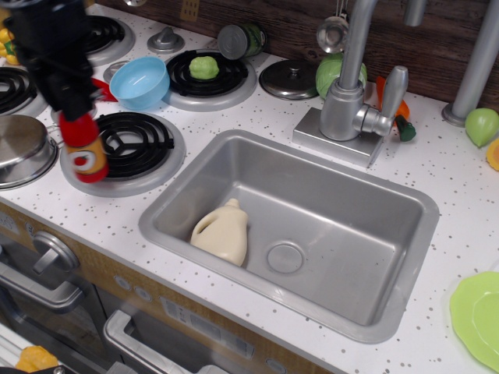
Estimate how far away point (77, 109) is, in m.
0.395
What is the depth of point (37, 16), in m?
0.326
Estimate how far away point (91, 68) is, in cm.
34.1
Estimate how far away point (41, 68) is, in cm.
37.9
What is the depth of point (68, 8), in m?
0.342
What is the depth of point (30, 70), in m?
0.373
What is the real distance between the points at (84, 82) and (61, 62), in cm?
2.2
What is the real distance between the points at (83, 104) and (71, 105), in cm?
2.0
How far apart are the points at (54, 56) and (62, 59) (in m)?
0.008
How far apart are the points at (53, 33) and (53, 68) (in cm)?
3.5
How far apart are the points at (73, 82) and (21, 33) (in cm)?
4.9
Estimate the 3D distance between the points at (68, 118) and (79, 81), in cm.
4.4
